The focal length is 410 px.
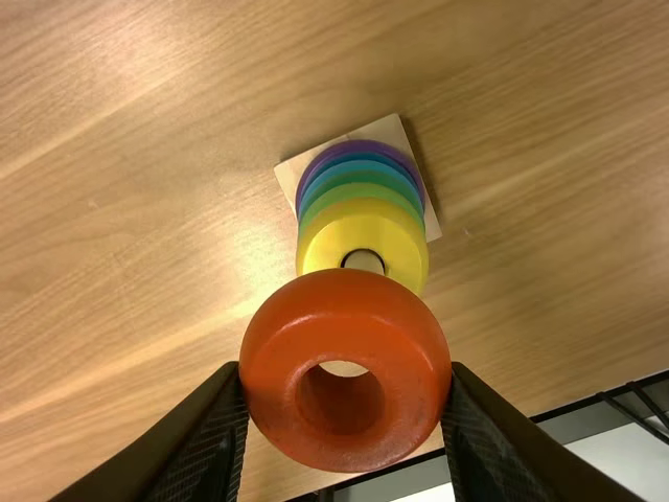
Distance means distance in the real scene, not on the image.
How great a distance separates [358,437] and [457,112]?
230 mm

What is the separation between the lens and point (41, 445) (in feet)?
1.16

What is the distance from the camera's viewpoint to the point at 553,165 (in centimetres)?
26.8

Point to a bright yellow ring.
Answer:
[324, 235]

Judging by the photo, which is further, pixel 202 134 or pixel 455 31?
pixel 202 134

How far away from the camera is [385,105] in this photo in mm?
261

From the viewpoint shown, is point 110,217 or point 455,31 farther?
point 110,217

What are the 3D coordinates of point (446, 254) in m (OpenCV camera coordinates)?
(0.077, 0.004, 0.289)

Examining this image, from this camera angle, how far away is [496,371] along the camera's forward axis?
0.32m

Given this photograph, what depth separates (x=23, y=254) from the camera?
30.0cm

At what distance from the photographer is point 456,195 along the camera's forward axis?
0.907ft

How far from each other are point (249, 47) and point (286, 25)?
0.03 metres

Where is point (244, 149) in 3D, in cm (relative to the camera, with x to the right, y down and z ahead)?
(-6.3, -6.6, 27.2)

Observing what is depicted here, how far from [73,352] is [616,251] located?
418 millimetres

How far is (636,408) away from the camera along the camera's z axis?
326 mm

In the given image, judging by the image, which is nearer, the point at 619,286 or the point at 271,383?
the point at 271,383

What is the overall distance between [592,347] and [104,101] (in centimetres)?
38.8

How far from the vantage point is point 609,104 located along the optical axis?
10.06 inches
